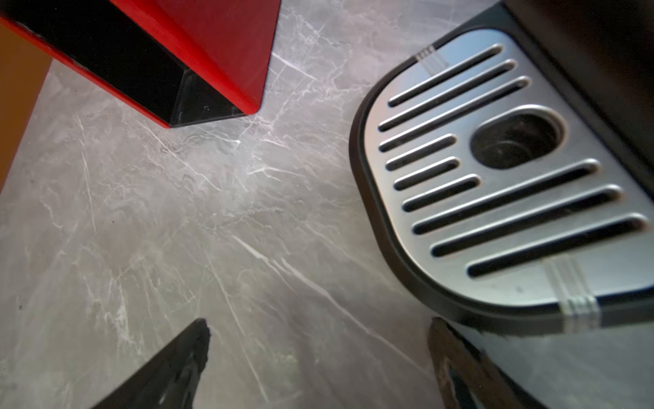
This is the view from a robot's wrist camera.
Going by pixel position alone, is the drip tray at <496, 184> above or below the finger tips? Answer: above
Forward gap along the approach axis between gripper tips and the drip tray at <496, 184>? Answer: about 0.011 m
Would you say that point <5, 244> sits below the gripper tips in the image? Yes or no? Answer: no
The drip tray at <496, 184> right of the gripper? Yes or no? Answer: yes
